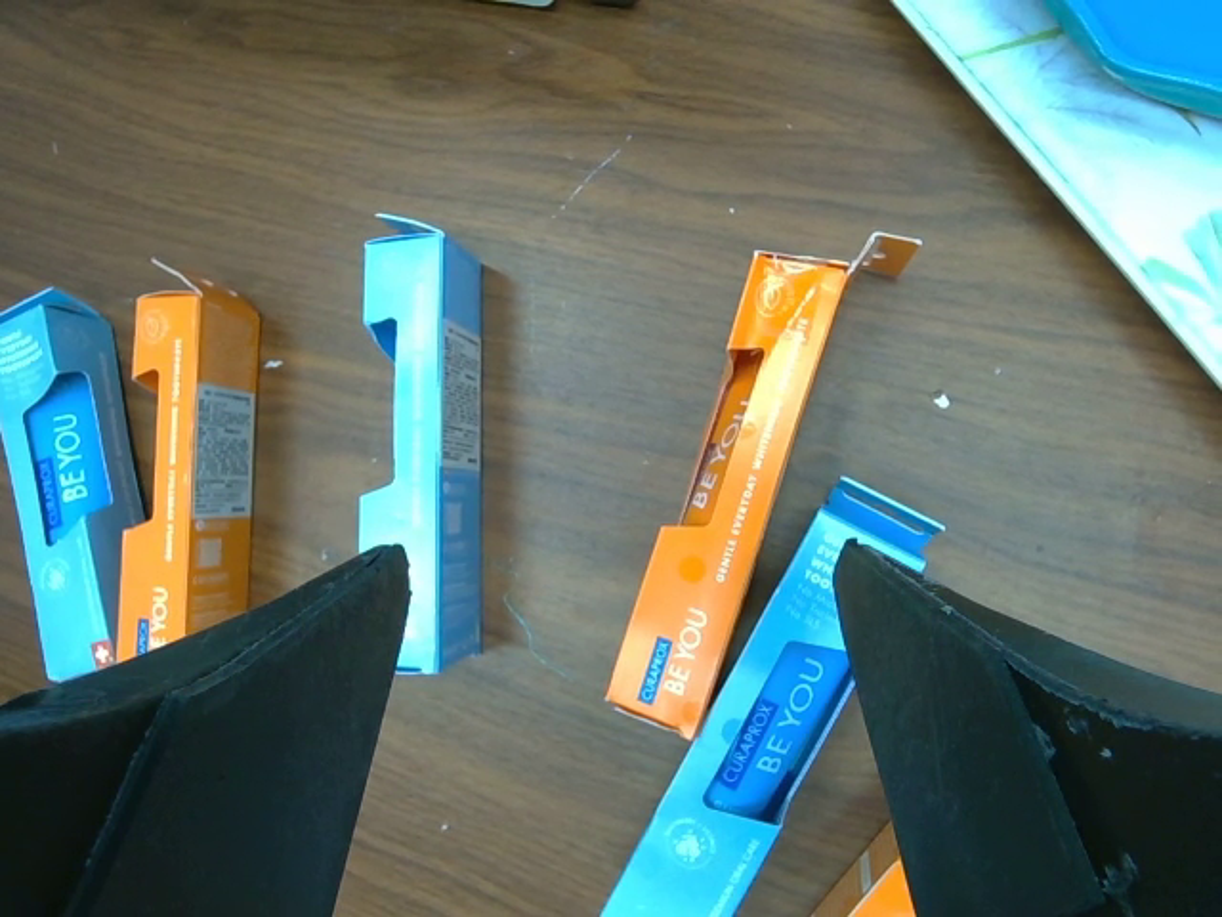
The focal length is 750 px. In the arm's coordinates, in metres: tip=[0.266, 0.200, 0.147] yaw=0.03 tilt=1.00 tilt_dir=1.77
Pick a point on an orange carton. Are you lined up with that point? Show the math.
Orange carton: pixel (694, 587)
Spot straight below the gripper: (697, 555)
Error right in the image ≈ -0.001 m
Error up in the image ≈ -0.010 m
Image right, in the arm's axes = (cos(yaw), sin(yaw)) = (cos(0.03), sin(0.03)) = (1.000, 0.030)
Image up, in the arm's axes = (-sin(yaw), cos(yaw)) = (-0.030, 1.000)
Move = error right × image right + error up × image up = -0.001 × (1.000, 0.030) + (-0.010) × (-0.030, 1.000) = (-0.001, -0.010) m
New position = tip + move = (0.266, 0.200) + (-0.001, -0.010) = (0.265, 0.190) m
Length of the move = √((-0.001)² + (-0.010)²) = 0.010 m
Lined up (within 0.02 m)? 0.010 < 0.02, so yes
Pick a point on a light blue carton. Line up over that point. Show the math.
Light blue carton: pixel (422, 281)
Spot straight below the gripper: (697, 555)
Error right in the image ≈ -0.098 m
Error up in the image ≈ 0.099 m
Image right, in the arm's axes = (cos(yaw), sin(yaw)) = (cos(0.03), sin(0.03)) = (1.000, 0.030)
Image up, in the arm's axes = (-sin(yaw), cos(yaw)) = (-0.030, 1.000)
Move = error right × image right + error up × image up = -0.098 × (1.000, 0.030) + 0.099 × (-0.030, 1.000) = (-0.101, 0.096) m
New position = tip + move = (0.266, 0.200) + (-0.101, 0.096) = (0.165, 0.296) m
Length of the move = √((-0.101)² + 0.096²) = 0.139 m
Lined up to begin with (within 0.02 m)? 0.139 ≥ 0.02, so no
